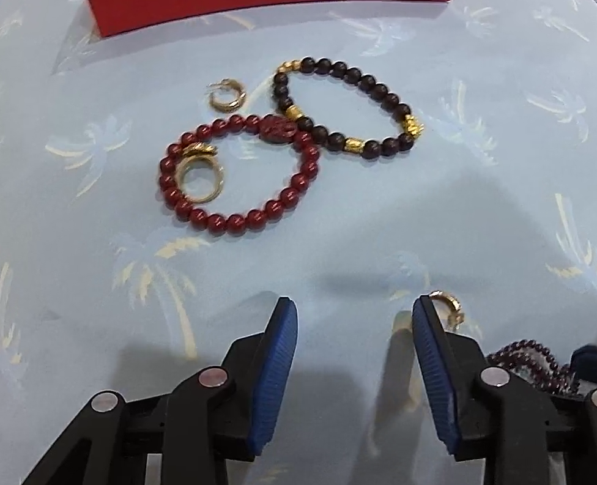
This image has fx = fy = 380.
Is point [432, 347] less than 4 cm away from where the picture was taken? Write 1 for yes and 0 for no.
0
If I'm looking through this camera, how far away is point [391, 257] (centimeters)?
13.9 cm.
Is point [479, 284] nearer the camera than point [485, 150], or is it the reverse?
Point [479, 284].
